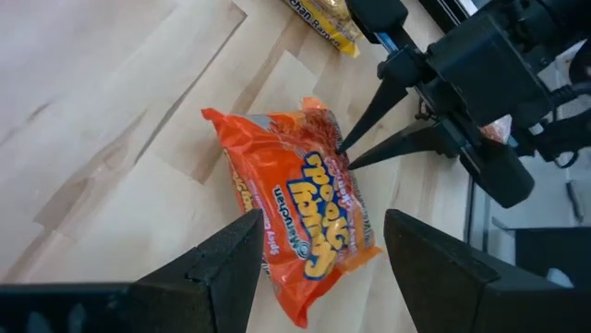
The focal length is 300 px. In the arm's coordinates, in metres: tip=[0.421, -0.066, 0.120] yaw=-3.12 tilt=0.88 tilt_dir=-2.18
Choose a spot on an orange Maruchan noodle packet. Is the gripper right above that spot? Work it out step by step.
Orange Maruchan noodle packet: at (294, 180)
Going straight down, the gripper lands at: (209, 243)
Gap right in the image ~ 0.040 m
Gap up in the image ~ 0.041 m
Image right, in the arm's axes = (cos(yaw), sin(yaw)) = (cos(-3.12), sin(-3.12)) = (-1.000, -0.022)
Image up, in the arm's axes = (-sin(yaw), cos(yaw)) = (0.022, -1.000)
Move = gap right * image right + gap up * image up = 0.040 * (-1.000, -0.022) + 0.041 * (0.022, -1.000) = (-0.039, -0.042) m
New position = tip + move = (0.421, -0.066) + (-0.039, -0.042) = (0.382, -0.108) m
Distance to move = sqrt((-0.039)**2 + (-0.042)**2) = 0.057 m
Lined up (within 0.02 m)? 0.057 >= 0.02, so no
